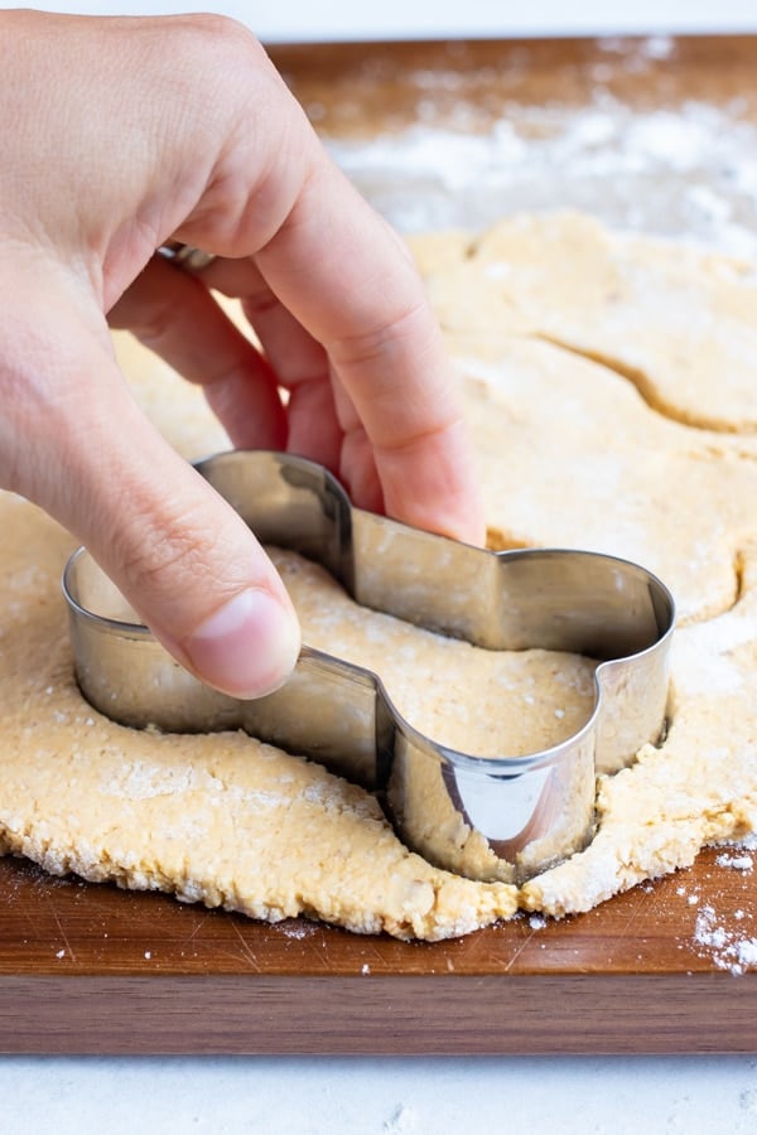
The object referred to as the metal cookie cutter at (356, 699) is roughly 8.8cm long.
